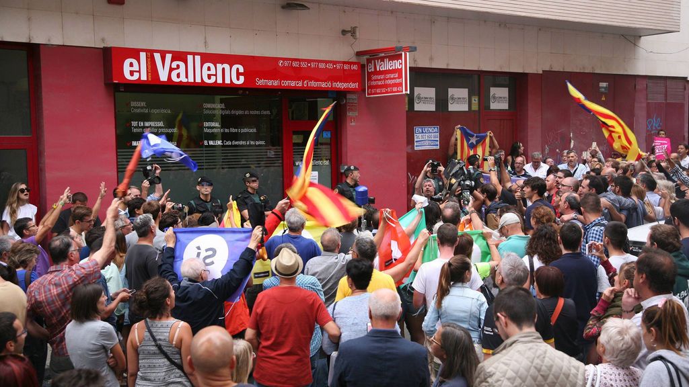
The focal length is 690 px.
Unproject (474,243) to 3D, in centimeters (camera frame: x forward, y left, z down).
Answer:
(738, -140, 54)

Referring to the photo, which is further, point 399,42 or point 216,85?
point 399,42

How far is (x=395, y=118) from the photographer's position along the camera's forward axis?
14742mm

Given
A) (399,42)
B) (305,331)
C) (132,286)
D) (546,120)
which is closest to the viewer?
(305,331)

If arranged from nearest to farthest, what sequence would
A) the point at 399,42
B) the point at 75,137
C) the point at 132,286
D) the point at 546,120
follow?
the point at 132,286
the point at 75,137
the point at 399,42
the point at 546,120

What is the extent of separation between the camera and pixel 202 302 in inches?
219

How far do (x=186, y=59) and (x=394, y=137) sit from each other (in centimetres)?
504

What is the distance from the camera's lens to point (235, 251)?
6508 mm

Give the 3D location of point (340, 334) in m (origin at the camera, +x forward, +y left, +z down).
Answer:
(5.27, 0.03, 1.09)

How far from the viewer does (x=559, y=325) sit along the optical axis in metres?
5.43

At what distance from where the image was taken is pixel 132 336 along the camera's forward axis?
16.1 feet

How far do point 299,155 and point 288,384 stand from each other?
29.2 feet

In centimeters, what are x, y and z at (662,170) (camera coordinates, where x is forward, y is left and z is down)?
(1286, -596, -42)

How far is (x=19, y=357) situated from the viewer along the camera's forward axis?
4.10 metres

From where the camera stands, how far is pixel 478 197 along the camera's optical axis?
33.5 feet

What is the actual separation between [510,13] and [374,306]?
12.3m

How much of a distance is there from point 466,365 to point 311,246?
9.70 ft

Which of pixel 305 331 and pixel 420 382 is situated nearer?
pixel 420 382

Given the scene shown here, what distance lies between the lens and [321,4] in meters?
13.6

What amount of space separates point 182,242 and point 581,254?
3673 mm

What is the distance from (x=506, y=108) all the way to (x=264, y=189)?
7.37 metres

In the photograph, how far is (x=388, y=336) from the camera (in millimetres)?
4398
